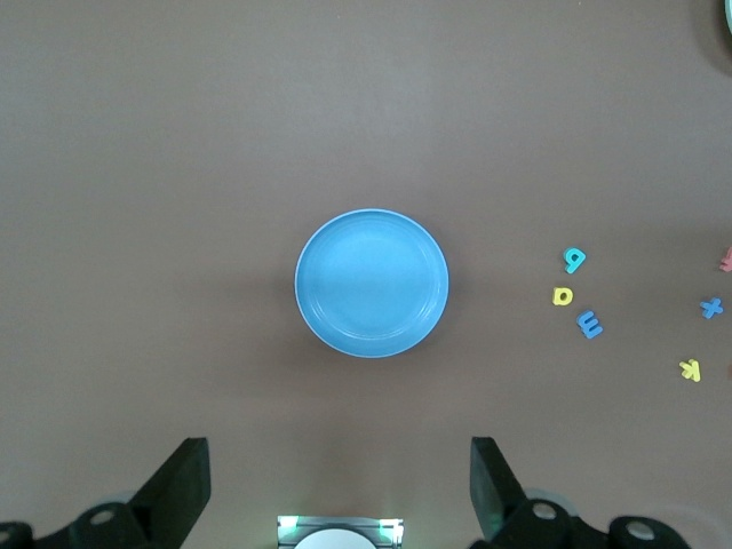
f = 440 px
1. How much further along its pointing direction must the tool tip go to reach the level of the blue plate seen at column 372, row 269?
42.8 centimetres
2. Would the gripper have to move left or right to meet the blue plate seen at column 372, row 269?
right
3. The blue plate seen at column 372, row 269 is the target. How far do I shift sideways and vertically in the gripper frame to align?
right by 1.3 centimetres, up by 3.8 centimetres
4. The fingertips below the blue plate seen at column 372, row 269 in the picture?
yes
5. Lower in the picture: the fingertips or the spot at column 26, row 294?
the fingertips
